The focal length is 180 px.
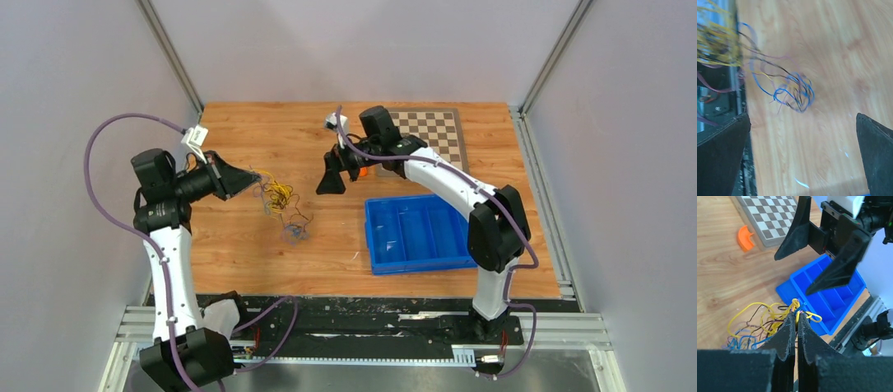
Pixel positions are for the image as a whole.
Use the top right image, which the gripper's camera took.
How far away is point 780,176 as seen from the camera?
36.4cm

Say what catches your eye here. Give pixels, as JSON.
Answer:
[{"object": "cables", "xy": [793, 92]}]

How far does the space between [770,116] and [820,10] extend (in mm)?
266

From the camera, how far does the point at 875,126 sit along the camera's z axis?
0.104 metres

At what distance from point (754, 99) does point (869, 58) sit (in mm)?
277

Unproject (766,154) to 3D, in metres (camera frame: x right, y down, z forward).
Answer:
(-0.062, 0.123, 0.391)

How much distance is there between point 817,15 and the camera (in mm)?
393

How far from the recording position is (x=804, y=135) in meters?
0.354

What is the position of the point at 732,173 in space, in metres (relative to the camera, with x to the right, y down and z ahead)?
(-0.041, 0.051, 0.120)

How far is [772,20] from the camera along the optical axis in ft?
1.501

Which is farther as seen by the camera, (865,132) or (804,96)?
(804,96)

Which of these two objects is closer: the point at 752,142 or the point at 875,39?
the point at 875,39

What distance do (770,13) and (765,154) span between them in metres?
0.353

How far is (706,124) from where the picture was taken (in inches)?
19.57

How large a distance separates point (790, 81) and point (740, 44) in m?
0.208

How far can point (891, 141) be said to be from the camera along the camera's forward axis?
81 millimetres

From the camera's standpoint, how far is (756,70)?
0.453m
